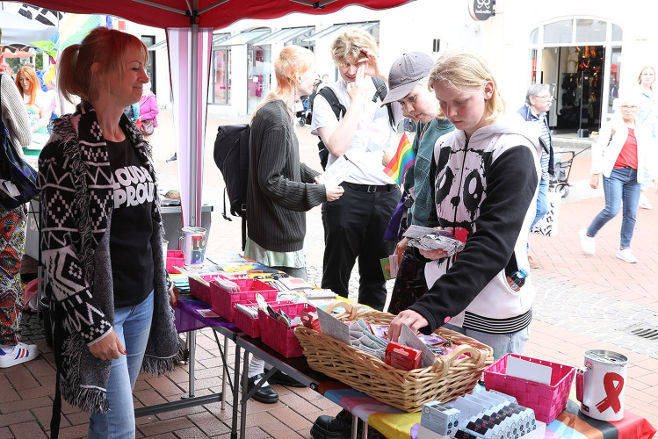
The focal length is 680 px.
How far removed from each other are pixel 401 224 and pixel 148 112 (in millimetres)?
10000

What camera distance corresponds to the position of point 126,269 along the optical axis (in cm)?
237

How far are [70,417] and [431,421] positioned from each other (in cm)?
257

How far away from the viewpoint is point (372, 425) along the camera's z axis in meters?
1.94

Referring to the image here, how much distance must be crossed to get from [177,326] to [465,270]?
1.58m

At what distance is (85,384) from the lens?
7.27 feet

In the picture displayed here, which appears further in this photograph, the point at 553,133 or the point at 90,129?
the point at 553,133

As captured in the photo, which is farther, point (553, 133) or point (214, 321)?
point (553, 133)

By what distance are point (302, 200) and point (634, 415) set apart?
80.8 inches

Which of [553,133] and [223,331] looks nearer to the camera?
[223,331]

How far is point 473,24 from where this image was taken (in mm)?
19484

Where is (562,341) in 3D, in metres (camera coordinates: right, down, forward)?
(1.76, 0.92, 5.16)

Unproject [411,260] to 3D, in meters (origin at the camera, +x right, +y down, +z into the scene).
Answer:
(0.36, 0.18, 2.97)

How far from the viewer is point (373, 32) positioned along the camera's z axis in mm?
23875

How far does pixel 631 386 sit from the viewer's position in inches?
171

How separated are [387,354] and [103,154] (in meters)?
1.13

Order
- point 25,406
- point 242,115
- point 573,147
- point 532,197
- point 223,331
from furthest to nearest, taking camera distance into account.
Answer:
1. point 242,115
2. point 573,147
3. point 25,406
4. point 223,331
5. point 532,197

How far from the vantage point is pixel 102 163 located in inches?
88.5

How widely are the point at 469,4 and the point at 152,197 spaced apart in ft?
57.2

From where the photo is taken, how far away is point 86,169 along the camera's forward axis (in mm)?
2209

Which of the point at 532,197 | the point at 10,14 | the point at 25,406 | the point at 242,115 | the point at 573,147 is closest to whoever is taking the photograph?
the point at 532,197

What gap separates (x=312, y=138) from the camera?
20.6 meters

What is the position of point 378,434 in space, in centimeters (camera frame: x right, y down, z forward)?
(22, 98, 312)
